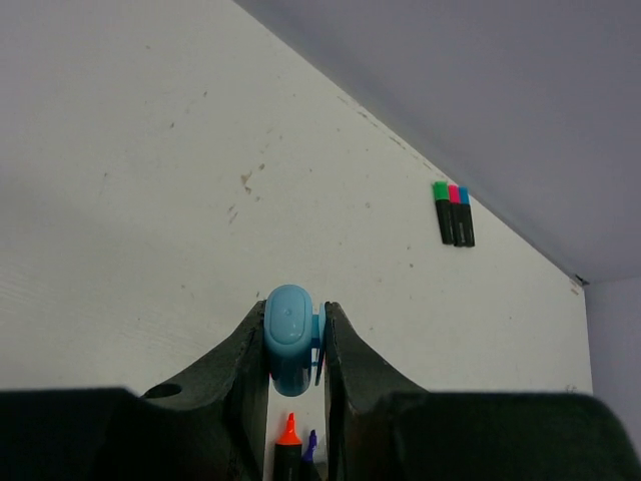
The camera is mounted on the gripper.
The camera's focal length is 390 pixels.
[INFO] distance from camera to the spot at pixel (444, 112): 61.5 centimetres
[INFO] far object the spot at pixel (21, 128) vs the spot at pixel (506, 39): the spot at pixel (506, 39)
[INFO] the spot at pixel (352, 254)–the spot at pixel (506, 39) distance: 34.1 centimetres
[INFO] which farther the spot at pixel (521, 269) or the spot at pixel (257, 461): the spot at pixel (521, 269)
